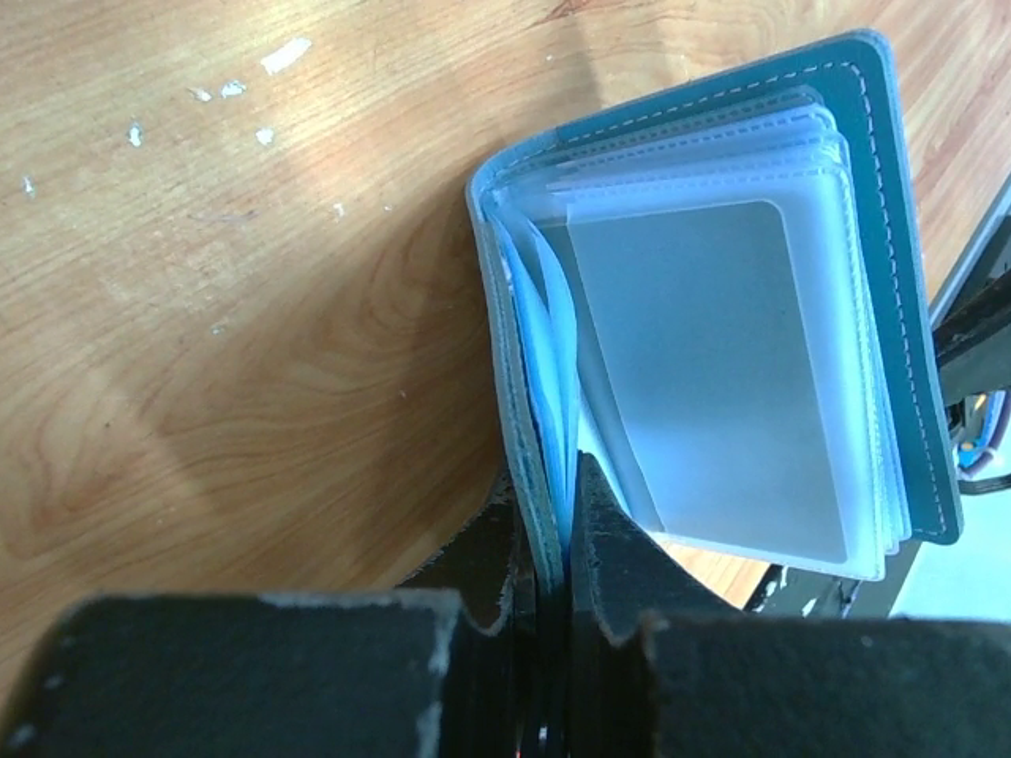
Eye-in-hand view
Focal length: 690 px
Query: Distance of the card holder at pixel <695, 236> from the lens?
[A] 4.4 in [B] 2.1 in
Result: A
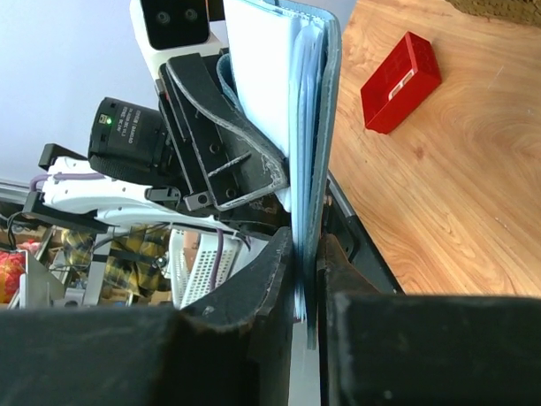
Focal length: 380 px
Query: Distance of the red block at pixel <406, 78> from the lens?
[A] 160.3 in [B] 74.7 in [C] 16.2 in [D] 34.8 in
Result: C
